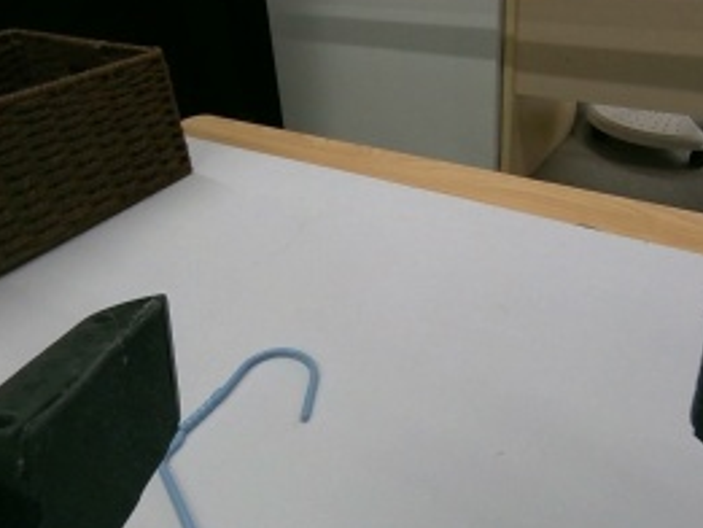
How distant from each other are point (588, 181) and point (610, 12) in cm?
49.7

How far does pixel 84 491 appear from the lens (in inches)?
2.73

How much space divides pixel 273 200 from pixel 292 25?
4.548 feet

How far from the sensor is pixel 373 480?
0.272 metres

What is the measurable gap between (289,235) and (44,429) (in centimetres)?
41.0

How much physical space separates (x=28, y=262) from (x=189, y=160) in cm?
17.4

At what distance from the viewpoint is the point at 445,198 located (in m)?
0.490

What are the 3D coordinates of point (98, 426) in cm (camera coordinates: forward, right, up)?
(7.2, -3.1, -2.0)

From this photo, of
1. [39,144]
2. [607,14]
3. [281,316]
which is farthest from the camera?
[607,14]

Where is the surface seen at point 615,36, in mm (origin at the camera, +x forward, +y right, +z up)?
(1273, 583, 502)

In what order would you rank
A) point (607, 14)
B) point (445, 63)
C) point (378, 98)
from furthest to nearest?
1. point (378, 98)
2. point (445, 63)
3. point (607, 14)

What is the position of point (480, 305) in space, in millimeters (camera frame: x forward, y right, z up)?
(369, 83, -27)

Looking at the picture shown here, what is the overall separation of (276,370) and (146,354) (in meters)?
0.264

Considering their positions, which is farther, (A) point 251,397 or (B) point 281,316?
(B) point 281,316

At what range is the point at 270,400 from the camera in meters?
0.325

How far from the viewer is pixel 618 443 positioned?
0.271 meters

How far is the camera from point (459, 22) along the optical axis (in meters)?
1.448

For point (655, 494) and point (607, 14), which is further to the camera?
point (607, 14)

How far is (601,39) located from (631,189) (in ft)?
1.473

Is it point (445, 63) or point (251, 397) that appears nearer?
point (251, 397)

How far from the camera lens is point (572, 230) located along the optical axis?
0.429 m

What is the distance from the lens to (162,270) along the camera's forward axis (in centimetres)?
44.9

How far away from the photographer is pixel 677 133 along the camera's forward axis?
5.295 feet
